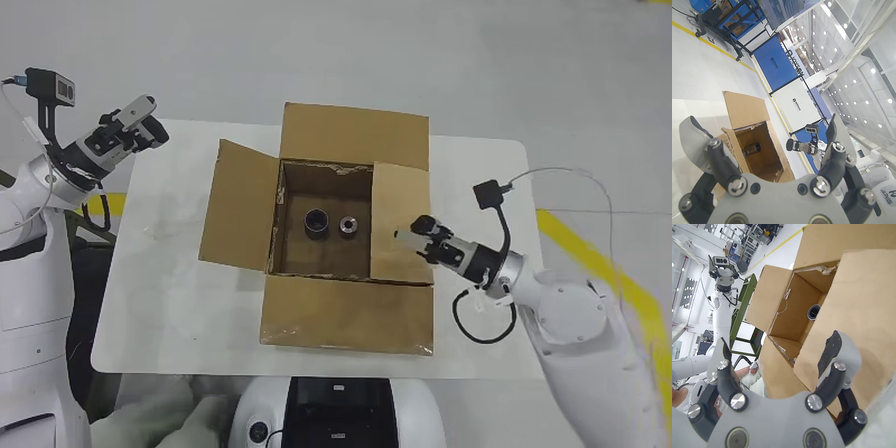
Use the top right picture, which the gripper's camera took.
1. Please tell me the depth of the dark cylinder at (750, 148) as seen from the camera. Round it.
0.5m
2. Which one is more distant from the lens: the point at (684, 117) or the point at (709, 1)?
the point at (709, 1)
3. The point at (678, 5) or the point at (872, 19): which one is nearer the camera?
the point at (678, 5)
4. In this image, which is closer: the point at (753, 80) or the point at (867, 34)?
the point at (753, 80)
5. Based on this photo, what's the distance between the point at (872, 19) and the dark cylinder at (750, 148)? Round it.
5.3m
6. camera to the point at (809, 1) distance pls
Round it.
2.6m
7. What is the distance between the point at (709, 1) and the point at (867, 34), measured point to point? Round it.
4.8m
